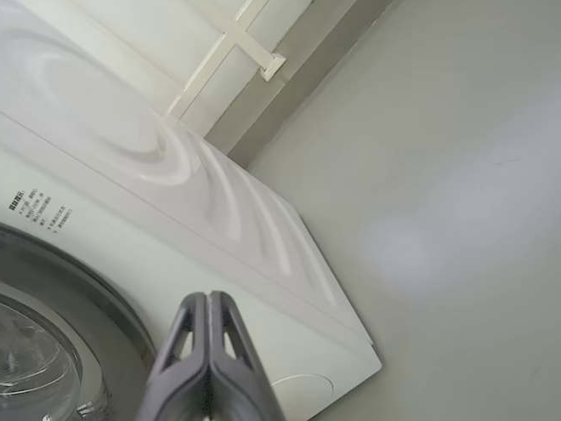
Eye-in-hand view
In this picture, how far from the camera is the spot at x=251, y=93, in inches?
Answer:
Roughly 46 in.
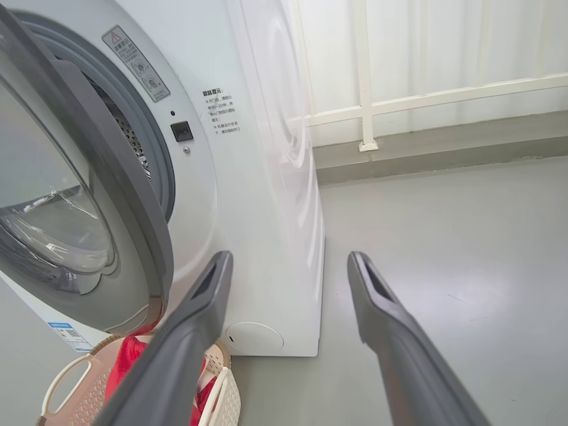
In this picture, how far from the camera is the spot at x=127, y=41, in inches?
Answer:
Roughly 11 in.
